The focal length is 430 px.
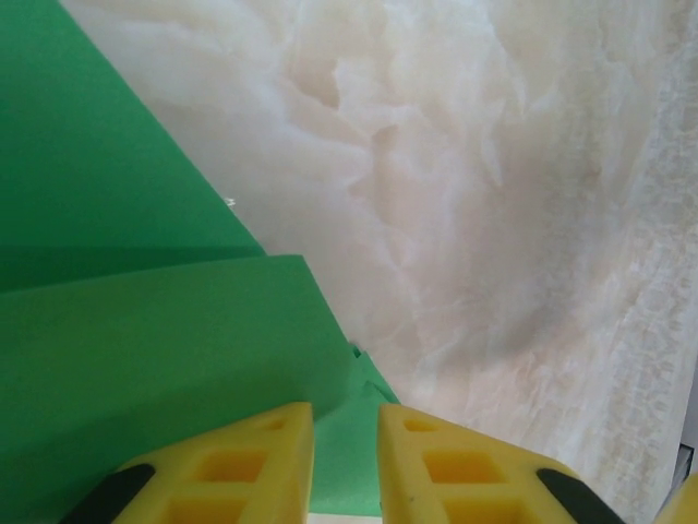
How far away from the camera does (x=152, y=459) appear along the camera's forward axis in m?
0.065

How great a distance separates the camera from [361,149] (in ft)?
0.306

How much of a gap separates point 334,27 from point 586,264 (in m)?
0.165

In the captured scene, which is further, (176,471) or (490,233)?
(490,233)

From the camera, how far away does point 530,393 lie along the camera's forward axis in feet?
0.579

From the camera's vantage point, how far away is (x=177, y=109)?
0.067 meters

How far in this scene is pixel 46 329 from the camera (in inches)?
2.19

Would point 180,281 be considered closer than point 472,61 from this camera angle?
Yes

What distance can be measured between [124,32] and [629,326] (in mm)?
299

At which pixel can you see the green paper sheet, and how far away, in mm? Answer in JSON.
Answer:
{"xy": [131, 360], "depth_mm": 63}

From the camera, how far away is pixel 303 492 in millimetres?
84

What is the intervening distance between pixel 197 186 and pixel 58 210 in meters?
0.020

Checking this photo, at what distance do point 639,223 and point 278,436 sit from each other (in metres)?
0.250

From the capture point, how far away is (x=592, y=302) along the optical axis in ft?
0.684

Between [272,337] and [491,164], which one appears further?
[491,164]

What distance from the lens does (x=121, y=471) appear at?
0.062m

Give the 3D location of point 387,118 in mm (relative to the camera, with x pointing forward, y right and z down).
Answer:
(97, 10, -33)

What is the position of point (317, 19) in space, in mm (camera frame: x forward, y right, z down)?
(80, -5, -46)
